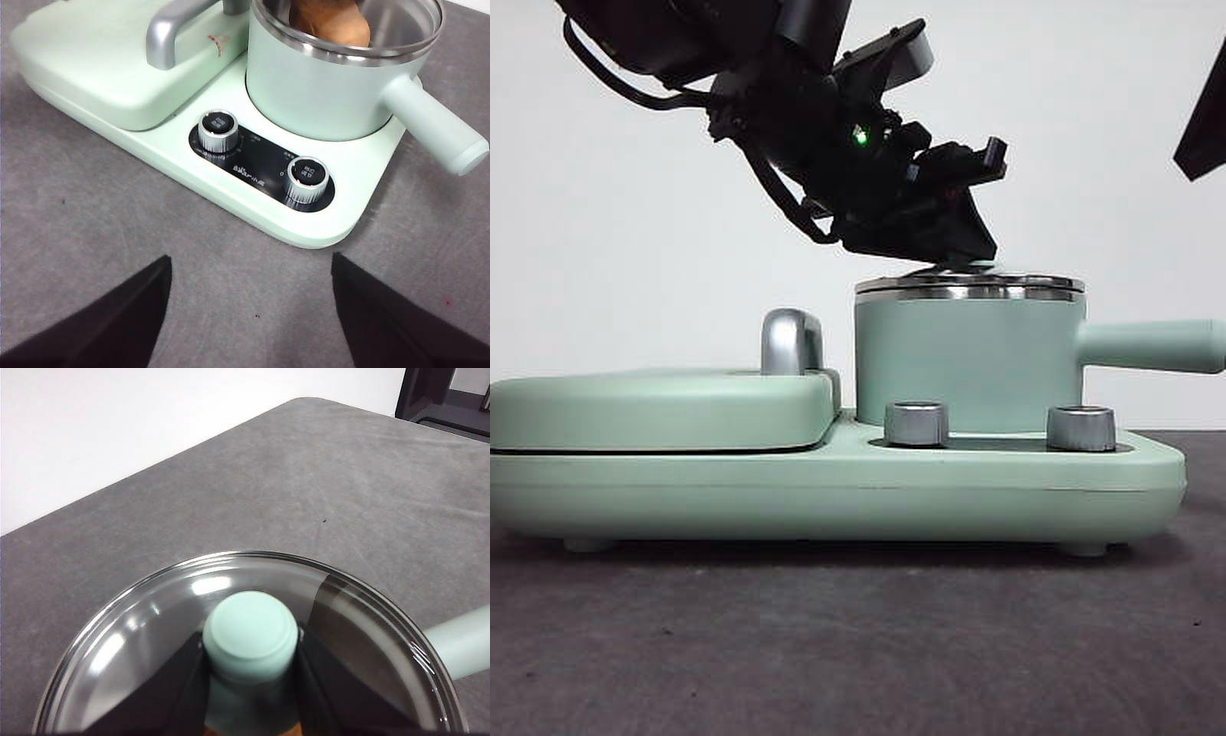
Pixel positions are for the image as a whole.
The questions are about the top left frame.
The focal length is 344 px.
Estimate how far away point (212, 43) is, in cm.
32.3
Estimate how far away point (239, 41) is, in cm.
34.9
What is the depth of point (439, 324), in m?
0.077
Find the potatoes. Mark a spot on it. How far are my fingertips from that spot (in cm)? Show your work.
Where the fingertips would meet: at (254, 265), depth: about 12.3 cm
Potatoes: at (331, 21), depth: about 28.7 cm
Ahead = object depth - fingertip depth = 28.7 - 12.3 = 16.4 cm
Right of the fingertips: about 6.5 cm
Down from the fingertips: about -16.3 cm
Distance = sqrt(ahead^2 + right^2 + down^2) = sqrt(16.4^2 + 6.5^2 + (-16.3)^2) = 24.0 cm
